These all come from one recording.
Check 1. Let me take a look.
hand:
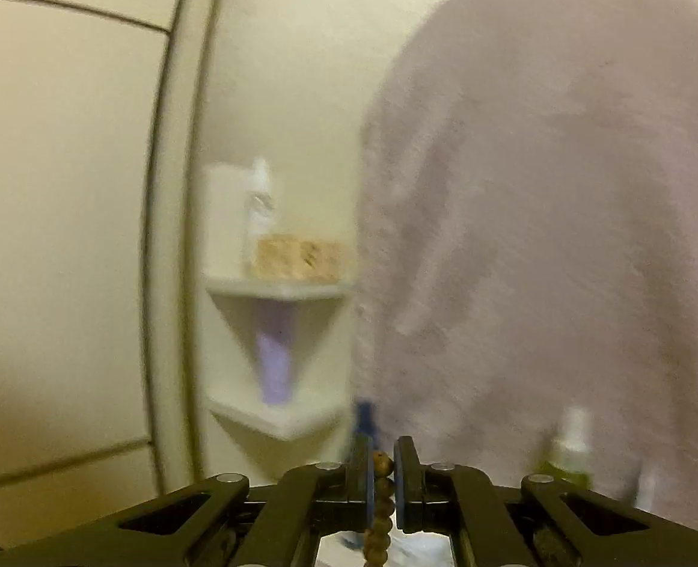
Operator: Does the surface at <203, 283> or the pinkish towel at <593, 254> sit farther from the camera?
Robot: The surface at <203, 283>
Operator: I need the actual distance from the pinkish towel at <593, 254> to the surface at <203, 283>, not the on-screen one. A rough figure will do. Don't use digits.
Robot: Thirty-six centimetres
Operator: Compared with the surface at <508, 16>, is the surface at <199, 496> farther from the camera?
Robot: No
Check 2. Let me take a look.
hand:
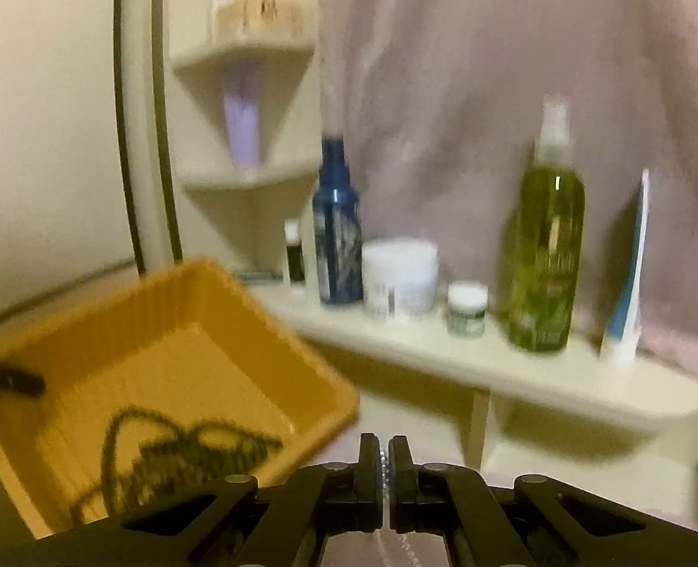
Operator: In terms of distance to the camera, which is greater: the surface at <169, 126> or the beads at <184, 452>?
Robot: The surface at <169, 126>
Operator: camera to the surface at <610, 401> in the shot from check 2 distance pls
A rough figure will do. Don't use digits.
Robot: Twenty-four centimetres
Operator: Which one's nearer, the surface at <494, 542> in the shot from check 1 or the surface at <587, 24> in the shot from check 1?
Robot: The surface at <494, 542> in the shot from check 1
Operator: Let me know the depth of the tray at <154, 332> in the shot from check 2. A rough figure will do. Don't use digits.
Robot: Thirty-nine centimetres
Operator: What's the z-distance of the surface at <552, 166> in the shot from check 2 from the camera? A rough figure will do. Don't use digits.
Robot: Twenty-seven centimetres
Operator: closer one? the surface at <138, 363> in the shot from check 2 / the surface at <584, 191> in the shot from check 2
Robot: The surface at <584, 191> in the shot from check 2
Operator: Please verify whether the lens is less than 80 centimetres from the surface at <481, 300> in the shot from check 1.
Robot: Yes
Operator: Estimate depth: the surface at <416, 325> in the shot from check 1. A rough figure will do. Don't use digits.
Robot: Thirty-nine centimetres
